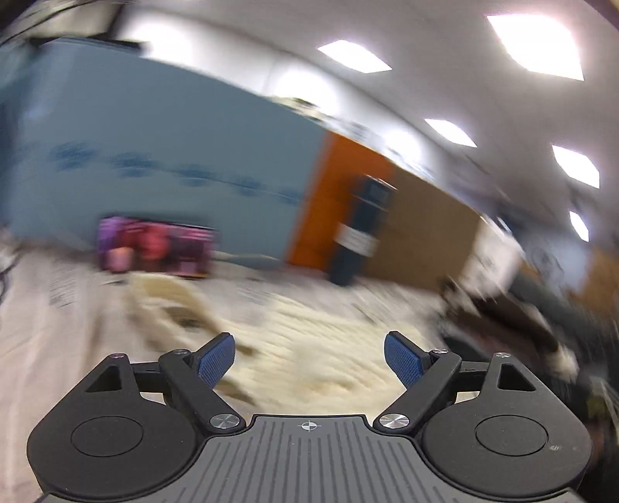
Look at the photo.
What's the z-distance of the spot at pixel (207, 271) from the camera? Measure in m.
Around 0.35 m
What distance is the spot at pixel (349, 122) from the camera at? Measure in m.
Around 4.20 m
How far does the camera sit from the spot at pixel (195, 262)? Measure in m.
Around 0.35 m
Can you measure the spot at pixel (195, 262) to the spot at pixel (492, 103)? Measure in m.
Around 3.80 m
Which sits closer to the camera, the spot at pixel (502, 197) or the spot at pixel (292, 274), in this frame?
The spot at pixel (292, 274)
How far back from the lens is the spot at pixel (513, 160)? Measure in m.
Around 3.75 m
i need the depth for the spot at pixel (492, 103)
Measure in m.
Around 2.59 m
